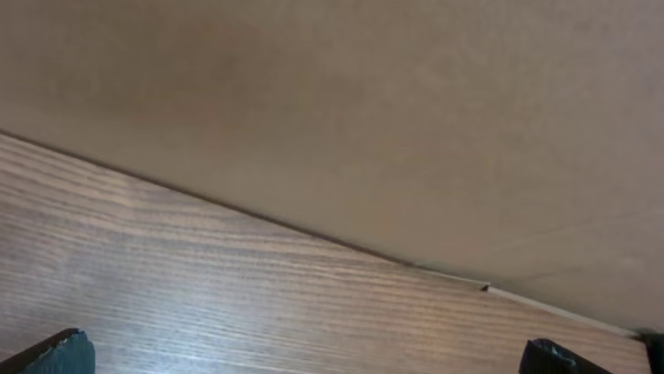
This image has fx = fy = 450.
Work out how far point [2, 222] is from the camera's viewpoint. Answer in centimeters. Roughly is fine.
Approximately 28 cm.
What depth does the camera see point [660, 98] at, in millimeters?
Around 212 mm.
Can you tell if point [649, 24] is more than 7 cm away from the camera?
yes
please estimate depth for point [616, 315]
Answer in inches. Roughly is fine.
Maybe 24 in.
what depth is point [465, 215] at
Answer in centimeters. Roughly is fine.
Its depth is about 36 cm.
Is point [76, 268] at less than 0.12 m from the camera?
no
